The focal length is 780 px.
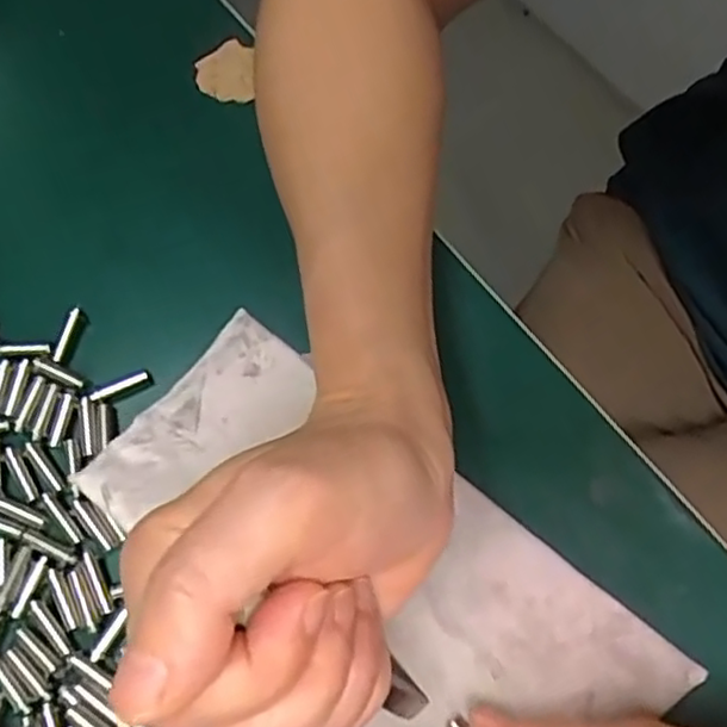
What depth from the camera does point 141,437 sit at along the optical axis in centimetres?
26.3

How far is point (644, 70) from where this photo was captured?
41.4 centimetres

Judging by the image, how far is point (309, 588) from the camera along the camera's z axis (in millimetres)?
166

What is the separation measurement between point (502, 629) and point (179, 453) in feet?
0.397

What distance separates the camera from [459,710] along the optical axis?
0.241 meters

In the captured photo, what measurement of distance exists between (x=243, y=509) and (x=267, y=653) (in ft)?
0.100

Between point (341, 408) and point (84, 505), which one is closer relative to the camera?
point (341, 408)

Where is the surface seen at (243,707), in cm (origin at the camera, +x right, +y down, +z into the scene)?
(-2.4, 6.9, 15.6)

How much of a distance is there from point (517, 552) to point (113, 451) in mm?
139

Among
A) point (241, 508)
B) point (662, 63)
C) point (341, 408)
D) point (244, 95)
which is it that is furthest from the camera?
point (662, 63)

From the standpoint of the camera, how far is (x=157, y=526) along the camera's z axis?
0.173 meters

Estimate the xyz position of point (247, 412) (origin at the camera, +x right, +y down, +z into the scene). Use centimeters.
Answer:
(-4.0, 1.7, 26.9)

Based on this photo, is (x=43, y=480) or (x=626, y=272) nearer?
(x=43, y=480)

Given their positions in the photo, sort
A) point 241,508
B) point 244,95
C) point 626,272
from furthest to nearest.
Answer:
1. point 626,272
2. point 244,95
3. point 241,508

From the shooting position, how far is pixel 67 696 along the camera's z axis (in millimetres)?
242

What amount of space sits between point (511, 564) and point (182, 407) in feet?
0.401

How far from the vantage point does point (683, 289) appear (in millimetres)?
431

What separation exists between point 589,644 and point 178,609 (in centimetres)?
15.1

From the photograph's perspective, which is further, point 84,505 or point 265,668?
point 84,505

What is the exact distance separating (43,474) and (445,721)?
0.509 ft

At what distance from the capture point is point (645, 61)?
0.406 meters

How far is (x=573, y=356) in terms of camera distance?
484mm

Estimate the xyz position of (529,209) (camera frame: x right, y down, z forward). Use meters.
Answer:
(0.122, -0.114, 0.572)
